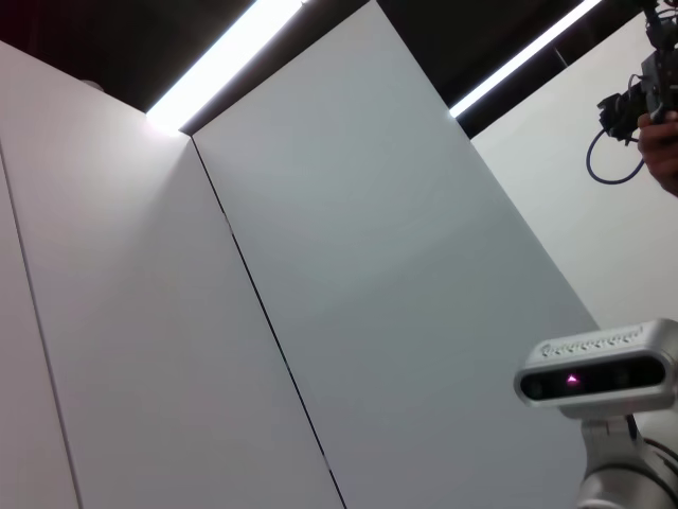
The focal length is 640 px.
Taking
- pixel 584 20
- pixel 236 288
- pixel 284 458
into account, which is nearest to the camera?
pixel 284 458

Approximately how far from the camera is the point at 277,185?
43.04 inches

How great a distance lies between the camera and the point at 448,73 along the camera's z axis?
4725mm

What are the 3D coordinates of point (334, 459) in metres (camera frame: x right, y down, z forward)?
(0.003, 0.285, 0.911)

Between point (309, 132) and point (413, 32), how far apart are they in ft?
11.250

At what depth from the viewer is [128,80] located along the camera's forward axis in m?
3.680

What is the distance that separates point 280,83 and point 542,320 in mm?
619

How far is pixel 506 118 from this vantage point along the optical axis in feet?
10.837

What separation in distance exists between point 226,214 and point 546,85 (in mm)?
2511

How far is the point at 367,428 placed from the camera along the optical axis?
0.906 meters

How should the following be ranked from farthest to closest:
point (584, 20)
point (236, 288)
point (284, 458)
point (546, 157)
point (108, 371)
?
point (584, 20), point (546, 157), point (236, 288), point (284, 458), point (108, 371)

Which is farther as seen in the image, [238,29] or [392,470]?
[238,29]

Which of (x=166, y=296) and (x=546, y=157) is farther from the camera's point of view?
(x=546, y=157)

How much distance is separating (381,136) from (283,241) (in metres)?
0.232

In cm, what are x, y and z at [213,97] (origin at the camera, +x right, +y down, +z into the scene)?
(-70.1, -95.1, 383.8)

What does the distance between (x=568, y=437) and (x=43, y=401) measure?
1.944 ft

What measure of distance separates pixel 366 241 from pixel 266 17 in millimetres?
2564

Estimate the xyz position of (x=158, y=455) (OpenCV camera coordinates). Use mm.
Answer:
(-177, 202, 663)

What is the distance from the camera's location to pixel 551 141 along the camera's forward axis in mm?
3024

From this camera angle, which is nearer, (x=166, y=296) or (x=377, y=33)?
(x=166, y=296)

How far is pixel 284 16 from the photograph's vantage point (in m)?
3.293

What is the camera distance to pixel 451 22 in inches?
169.57

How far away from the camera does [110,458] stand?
61.0cm
